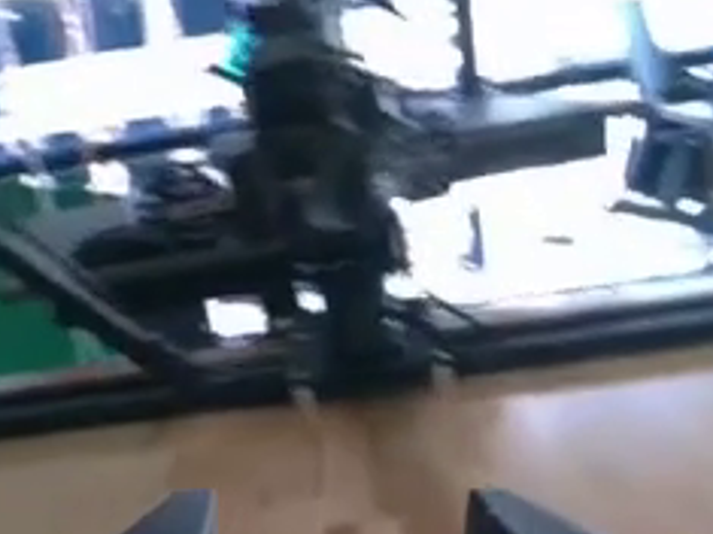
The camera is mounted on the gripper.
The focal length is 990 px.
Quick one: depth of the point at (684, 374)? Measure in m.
Looks like 0.720 meters.
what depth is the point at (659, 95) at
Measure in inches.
Maybe 134.9 inches.
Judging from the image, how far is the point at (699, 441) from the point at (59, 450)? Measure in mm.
They're about 450 millimeters apart.
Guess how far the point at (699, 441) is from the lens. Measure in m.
Depth: 0.606 meters.
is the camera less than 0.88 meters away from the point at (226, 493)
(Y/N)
Y
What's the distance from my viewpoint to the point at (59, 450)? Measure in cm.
Roughly 72.7 centimeters from the viewpoint.
